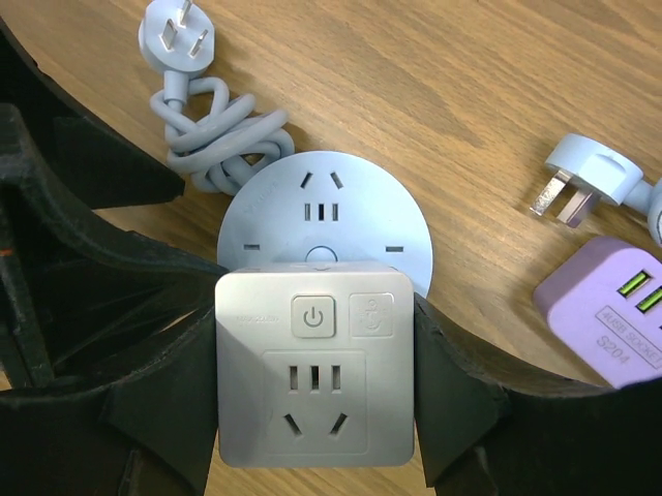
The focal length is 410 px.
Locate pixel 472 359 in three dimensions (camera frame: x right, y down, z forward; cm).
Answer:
(3.0, 2.3, 8.7)

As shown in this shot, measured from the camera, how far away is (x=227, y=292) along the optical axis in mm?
119

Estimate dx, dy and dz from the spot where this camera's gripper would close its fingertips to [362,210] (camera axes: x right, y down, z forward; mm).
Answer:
(18, -37, 32)

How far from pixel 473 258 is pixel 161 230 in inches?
6.69

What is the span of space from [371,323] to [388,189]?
0.261 ft

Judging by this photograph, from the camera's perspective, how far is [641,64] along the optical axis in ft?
0.623

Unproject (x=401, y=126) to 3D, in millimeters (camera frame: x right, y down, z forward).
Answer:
(35, -63, 207)

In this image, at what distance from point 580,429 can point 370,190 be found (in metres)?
0.143

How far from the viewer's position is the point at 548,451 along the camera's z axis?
53 mm

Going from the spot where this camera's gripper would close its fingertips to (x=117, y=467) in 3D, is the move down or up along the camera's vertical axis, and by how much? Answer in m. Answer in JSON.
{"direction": "down", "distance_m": 0.019}

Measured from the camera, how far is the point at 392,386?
11.6 centimetres

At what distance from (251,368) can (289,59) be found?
6.49 inches

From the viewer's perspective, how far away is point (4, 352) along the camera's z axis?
0.341 feet

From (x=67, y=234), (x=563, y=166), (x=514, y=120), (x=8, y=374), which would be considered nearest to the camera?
(x=67, y=234)

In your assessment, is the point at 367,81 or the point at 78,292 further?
the point at 367,81

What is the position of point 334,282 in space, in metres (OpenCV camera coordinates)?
(0.001, 0.009, 0.119)

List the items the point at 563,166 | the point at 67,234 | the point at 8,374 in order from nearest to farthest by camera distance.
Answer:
the point at 67,234
the point at 8,374
the point at 563,166

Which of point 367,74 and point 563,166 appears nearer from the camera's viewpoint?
point 563,166

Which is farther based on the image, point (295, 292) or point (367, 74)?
point (367, 74)

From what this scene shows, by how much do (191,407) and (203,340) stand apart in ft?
0.059

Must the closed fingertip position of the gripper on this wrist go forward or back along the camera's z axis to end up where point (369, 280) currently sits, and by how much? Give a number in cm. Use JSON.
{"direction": "back", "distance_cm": 3.0}

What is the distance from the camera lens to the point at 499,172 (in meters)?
0.202

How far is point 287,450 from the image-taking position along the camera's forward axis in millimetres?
115

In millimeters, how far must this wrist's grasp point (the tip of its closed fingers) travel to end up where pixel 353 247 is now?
42

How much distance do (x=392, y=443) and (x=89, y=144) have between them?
0.163 m

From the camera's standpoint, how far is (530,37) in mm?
196

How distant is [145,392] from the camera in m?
0.081
